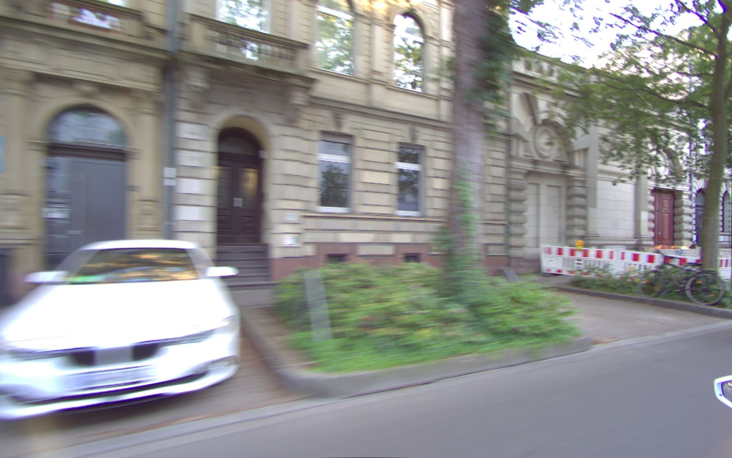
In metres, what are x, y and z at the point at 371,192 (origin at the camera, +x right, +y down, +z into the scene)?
(0.08, -1.09, 10.97)

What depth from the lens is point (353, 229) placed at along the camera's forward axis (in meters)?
10.7

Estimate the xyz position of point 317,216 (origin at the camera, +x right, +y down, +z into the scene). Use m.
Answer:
(-1.39, -0.39, 10.15)

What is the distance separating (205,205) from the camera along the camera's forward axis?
28.8ft

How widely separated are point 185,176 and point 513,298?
734 cm

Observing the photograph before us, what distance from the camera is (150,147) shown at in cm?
823

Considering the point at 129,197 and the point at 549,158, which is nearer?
the point at 129,197

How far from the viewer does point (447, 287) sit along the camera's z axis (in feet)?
16.8

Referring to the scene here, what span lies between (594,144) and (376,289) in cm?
1531

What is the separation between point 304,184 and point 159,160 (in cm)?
339

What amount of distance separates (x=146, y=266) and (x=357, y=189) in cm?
605

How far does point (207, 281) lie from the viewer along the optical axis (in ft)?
15.1

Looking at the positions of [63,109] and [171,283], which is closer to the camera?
[171,283]

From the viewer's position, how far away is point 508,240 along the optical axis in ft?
44.1

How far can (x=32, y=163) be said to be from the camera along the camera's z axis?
24.5ft

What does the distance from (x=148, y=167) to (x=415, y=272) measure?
621cm

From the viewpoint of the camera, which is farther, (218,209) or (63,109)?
(218,209)

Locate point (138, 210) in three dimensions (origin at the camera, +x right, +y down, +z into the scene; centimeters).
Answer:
(-495, -44, 808)

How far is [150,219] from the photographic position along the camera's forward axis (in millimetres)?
8211

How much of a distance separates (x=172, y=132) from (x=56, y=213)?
9.30 ft

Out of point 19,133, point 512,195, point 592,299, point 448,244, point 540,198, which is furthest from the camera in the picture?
point 540,198

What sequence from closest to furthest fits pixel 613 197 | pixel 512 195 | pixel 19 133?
pixel 19 133 < pixel 512 195 < pixel 613 197

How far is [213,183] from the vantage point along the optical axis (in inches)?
410
